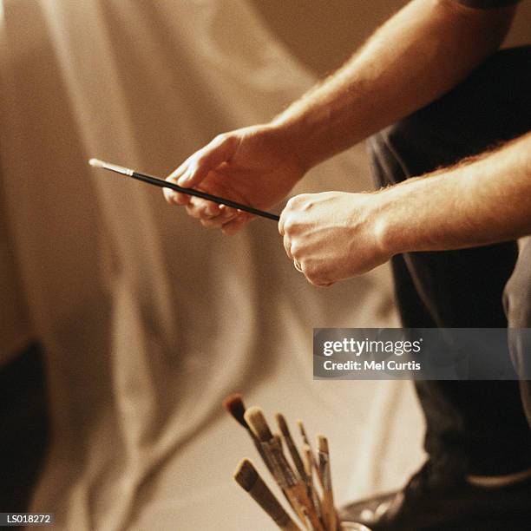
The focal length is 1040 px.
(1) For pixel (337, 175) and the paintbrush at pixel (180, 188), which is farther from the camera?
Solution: Pixel (337, 175)
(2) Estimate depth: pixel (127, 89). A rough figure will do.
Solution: 1.4 meters
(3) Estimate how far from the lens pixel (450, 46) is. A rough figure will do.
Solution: 1.0 meters
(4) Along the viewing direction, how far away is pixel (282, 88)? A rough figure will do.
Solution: 1.3 meters
